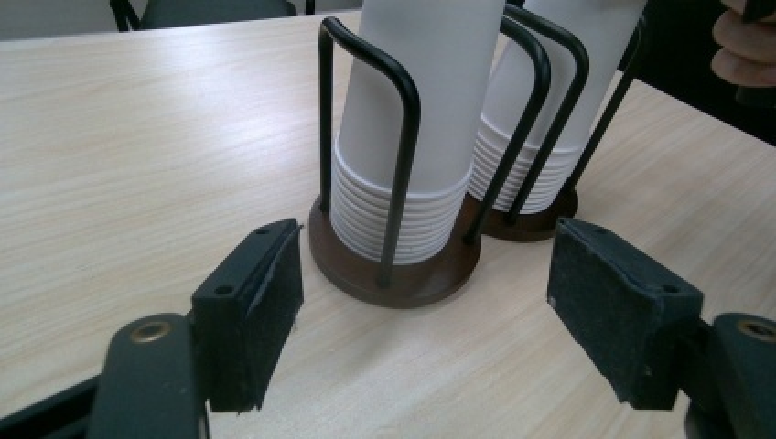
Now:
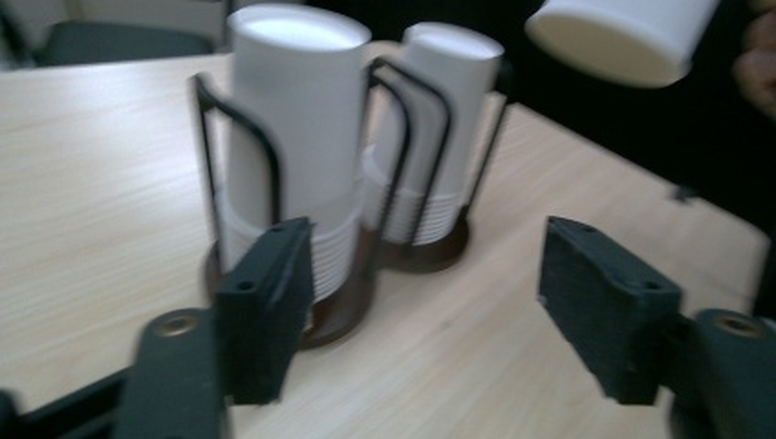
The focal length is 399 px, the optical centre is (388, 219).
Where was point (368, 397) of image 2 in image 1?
[471, 362]
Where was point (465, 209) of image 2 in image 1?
[573, 179]
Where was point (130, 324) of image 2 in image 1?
hidden
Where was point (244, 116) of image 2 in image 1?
[378, 58]
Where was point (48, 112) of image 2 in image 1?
[161, 69]
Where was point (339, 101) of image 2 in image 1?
[476, 47]
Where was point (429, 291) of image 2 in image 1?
[530, 261]
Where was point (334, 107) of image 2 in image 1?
[470, 53]
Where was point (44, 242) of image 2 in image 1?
[166, 188]
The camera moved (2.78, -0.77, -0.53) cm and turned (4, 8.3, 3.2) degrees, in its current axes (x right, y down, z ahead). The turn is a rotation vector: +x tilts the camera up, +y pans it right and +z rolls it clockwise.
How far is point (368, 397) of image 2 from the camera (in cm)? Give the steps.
Match in image 1: (471, 362)
Lens distortion: small
Corrected for the turn = (471, 362) rotated by (-4, -8.3, -3.2) degrees = (422, 388)
Disparity in x = 422 − 368 = 54 px
Pixels from centre = 422 − 388 = 34 px
Depth = (focal length × move right − pixels from centre × move ahead) ÷ disparity = (399 × 2.78 − 34 × (-0.53)) ÷ 54 = (1109.22 − (-18.02)) ÷ 54 = 1127.24 ÷ 54 = 20.9 cm
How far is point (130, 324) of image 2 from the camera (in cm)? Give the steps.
Match in image 1: hidden, so can't triangulate
Estimated depth ≈ 21.1 cm
